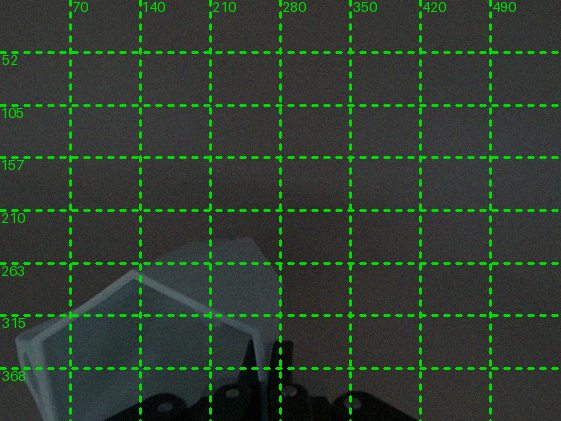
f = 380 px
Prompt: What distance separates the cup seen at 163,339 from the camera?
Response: 18.8 centimetres

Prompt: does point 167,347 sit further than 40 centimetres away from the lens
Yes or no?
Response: no

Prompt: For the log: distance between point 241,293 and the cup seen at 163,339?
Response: 6.4 centimetres

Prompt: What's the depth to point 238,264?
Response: 21.5 centimetres

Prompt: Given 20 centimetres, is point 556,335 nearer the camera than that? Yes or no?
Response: no

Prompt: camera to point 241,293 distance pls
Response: 15.1 centimetres

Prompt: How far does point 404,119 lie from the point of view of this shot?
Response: 37.2 centimetres

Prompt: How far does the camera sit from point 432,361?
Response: 38.1 centimetres

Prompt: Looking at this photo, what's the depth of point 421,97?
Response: 36.5 centimetres

